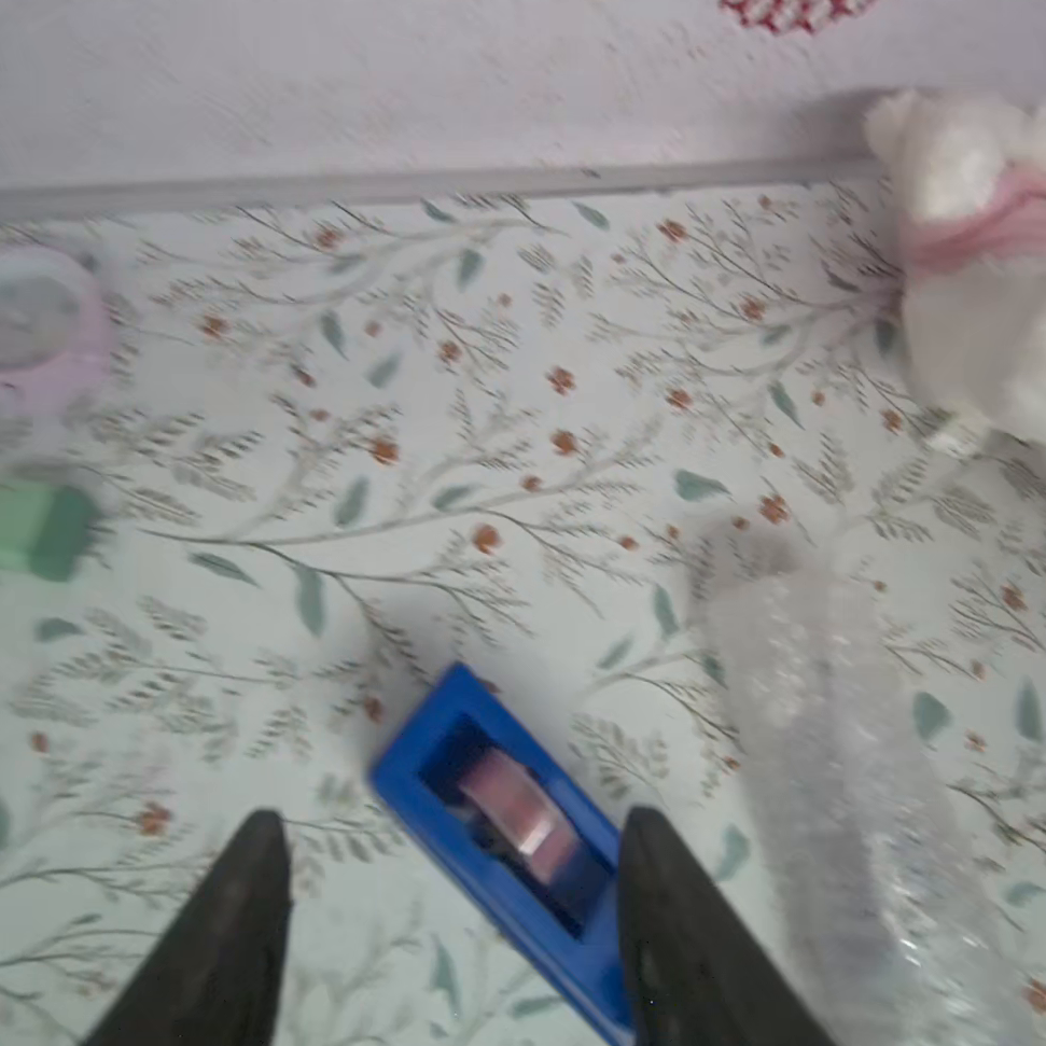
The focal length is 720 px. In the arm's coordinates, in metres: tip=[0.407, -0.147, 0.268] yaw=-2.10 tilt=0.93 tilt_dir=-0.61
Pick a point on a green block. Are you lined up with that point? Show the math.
Green block: at (31, 528)
Spot straight below the gripper: (407, 821)
Offset right in the image ≈ -0.181 m
Offset up in the image ≈ 0.117 m
Image right, in the arm's axes = (cos(yaw), sin(yaw)) = (cos(-2.10), sin(-2.10)) = (-0.505, -0.863)
Image up, in the arm's axes = (-sin(yaw), cos(yaw)) = (0.863, -0.505)
Move = offset right · image right + offset up · image up = -0.181 · (-0.505, -0.863) + 0.117 · (0.863, -0.505) = (0.192, 0.097) m
New position = tip + move = (0.407, -0.147) + (0.192, 0.097) = (0.599, -0.050) m
Distance to move = √(0.192² + 0.097²) = 0.215 m
Lined up (within 0.02 m)? 0.215 ≥ 0.02, so no
